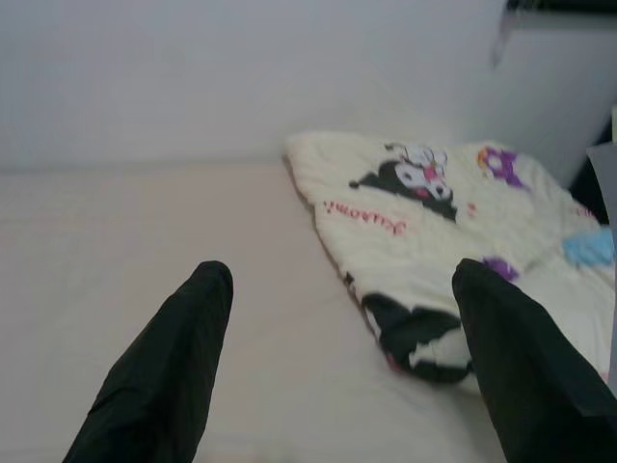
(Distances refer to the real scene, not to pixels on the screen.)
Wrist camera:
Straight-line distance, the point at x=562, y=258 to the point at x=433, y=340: 27.5 cm.
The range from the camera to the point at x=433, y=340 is 45.1 cm.
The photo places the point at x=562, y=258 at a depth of 57.8 cm.
